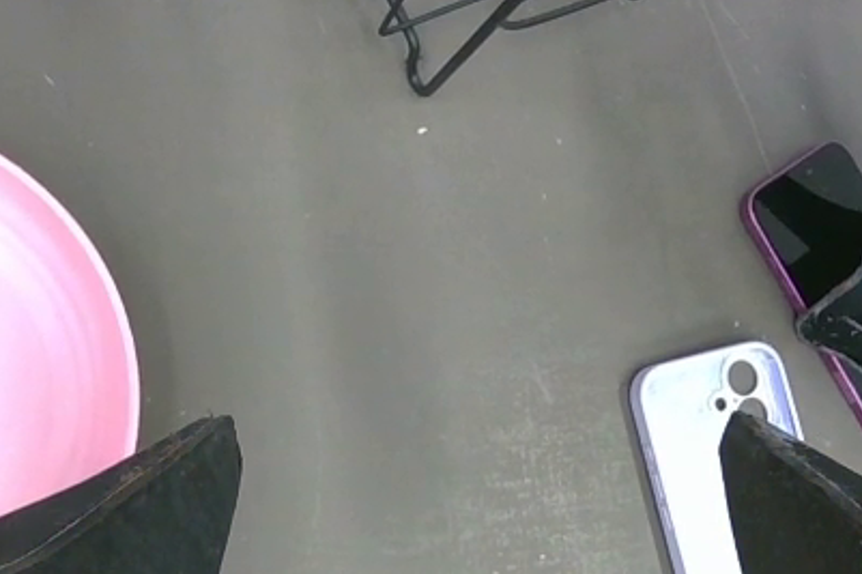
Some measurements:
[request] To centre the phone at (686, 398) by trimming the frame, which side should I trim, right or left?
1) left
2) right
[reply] 1
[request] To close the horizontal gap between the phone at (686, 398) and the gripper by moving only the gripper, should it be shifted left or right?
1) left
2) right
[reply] 2
